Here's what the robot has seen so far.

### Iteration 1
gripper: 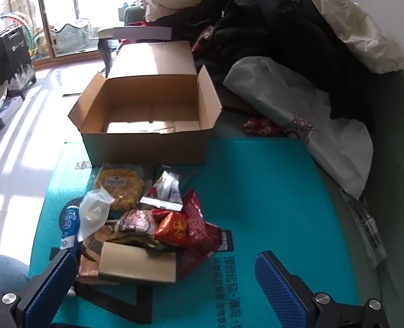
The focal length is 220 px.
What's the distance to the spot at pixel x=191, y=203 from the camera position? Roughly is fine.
roughly 31cm
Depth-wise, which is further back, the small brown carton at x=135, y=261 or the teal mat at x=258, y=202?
the teal mat
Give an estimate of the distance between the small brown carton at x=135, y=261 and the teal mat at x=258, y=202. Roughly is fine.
roughly 24cm
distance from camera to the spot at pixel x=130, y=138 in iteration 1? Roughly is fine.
roughly 35cm

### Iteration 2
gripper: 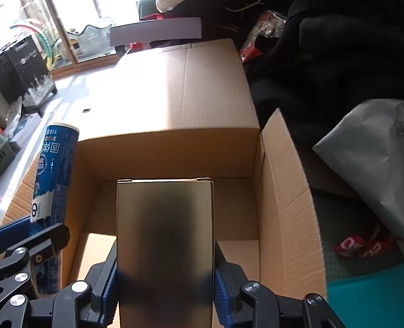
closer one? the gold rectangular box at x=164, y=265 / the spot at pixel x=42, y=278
the gold rectangular box at x=164, y=265
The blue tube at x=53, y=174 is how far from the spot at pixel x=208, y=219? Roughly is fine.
roughly 11cm
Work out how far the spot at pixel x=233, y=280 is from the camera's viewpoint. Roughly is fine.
roughly 8cm

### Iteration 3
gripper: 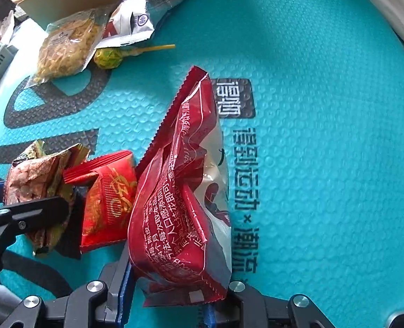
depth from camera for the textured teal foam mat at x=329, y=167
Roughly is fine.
roughly 14cm
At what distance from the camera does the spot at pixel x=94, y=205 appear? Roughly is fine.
roughly 10cm
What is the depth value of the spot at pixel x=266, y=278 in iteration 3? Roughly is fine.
roughly 12cm
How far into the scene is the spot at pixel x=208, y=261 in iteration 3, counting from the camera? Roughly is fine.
roughly 6cm

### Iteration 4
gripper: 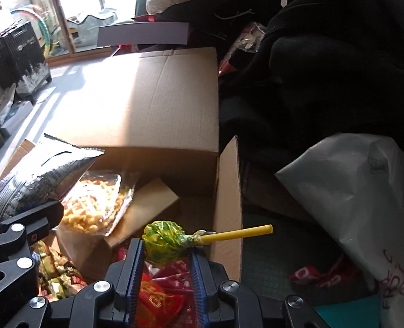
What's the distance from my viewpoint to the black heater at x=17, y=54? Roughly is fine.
roughly 97cm
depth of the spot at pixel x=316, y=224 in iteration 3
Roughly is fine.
roughly 12cm
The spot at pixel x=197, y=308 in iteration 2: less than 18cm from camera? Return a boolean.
true
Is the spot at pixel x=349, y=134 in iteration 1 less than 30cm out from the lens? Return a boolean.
false
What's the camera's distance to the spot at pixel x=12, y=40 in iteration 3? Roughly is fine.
roughly 89cm
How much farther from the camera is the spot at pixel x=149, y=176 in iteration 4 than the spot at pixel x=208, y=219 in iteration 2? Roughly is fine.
17cm
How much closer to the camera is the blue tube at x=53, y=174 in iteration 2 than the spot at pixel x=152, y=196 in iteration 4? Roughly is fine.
12cm
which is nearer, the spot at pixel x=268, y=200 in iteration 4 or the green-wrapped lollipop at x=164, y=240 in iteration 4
the green-wrapped lollipop at x=164, y=240 in iteration 4
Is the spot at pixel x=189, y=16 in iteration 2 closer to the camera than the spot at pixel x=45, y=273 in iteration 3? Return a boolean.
false
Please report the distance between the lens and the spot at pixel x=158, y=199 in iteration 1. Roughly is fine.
roughly 31cm
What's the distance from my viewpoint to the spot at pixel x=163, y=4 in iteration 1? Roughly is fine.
roughly 61cm
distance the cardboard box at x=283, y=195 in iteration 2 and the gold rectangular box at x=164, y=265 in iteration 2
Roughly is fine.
roughly 12cm
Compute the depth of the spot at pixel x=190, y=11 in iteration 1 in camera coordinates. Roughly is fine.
roughly 64cm
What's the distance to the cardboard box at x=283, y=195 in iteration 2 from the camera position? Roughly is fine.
roughly 16cm
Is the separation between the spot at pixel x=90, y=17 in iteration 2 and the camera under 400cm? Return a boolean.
true
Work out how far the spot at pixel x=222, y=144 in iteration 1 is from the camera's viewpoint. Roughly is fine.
roughly 47cm
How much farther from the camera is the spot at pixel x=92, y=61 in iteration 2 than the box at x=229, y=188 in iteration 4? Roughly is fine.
153cm
